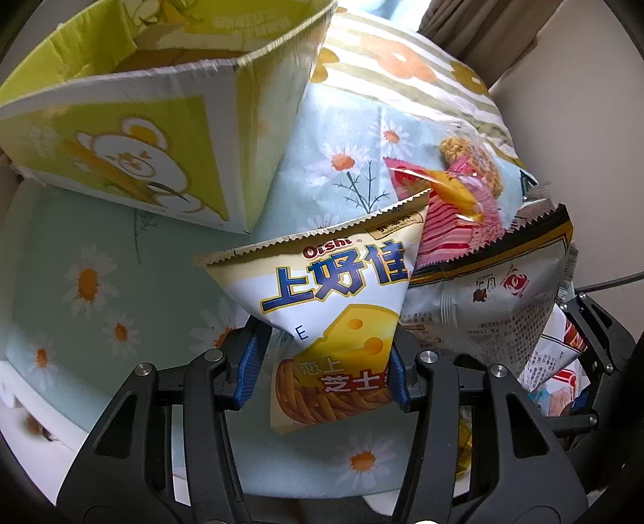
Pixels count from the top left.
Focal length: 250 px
Work out how far the open yellow-green cardboard box @ (x=132, y=133) is from the camera's viewpoint. In centimetres, please. ~6.9 cm.
Find the distance between the surface at (x=363, y=435) and the camera. In centimetres, please. ~14.3 cm.
Is the surface at (x=285, y=203) at less than 40 cm from the camera? Write 1 for yes and 0 for no. 1
Let me know the depth of the surface at (x=489, y=168). In centimetres, please. ~24.1 cm.
Of the surface at (x=212, y=97) and the surface at (x=328, y=401), which is a longer way from the camera? The surface at (x=328, y=401).
